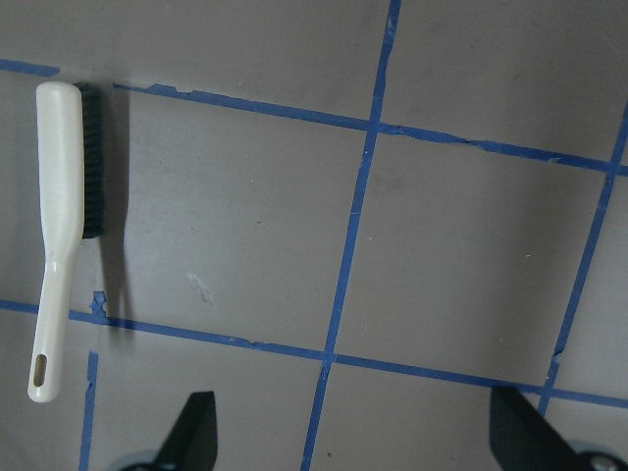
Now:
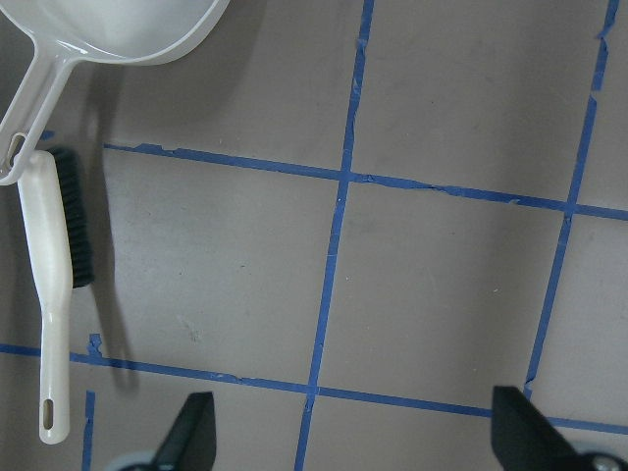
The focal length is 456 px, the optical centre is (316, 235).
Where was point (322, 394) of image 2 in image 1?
[338, 362]
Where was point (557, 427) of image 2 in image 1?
[585, 403]
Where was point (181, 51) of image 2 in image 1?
out of view
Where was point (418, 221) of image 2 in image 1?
[450, 178]
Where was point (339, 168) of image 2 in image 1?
[367, 117]
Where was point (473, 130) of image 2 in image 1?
[514, 81]
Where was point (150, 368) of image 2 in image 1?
[156, 329]
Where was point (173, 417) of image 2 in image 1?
[179, 382]
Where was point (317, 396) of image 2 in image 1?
[333, 364]
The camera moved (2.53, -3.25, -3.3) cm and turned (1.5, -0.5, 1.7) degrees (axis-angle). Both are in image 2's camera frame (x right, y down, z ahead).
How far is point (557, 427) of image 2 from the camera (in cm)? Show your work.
In image 1: (585, 403)
Lens distortion: small
Corrected for the turn = (585, 403) rotated by (-1.5, 0.5, -1.7) degrees = (598, 409)
Shift in x = 598 - 557 = 41 px
Pixels from centre = 598 - 316 = 282 px
Depth = (focal length * move right - pixels from centre * move ahead) / shift = (456 * 2.53 - 282 * (-3.3)) / 41 = (1153.68 - (-930.6)) / 41 = 2084.28 / 41 = 50.8 cm
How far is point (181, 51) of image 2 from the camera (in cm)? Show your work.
In image 1: out of view, so can't triangulate
Depth by eye ≈ 43.6 cm
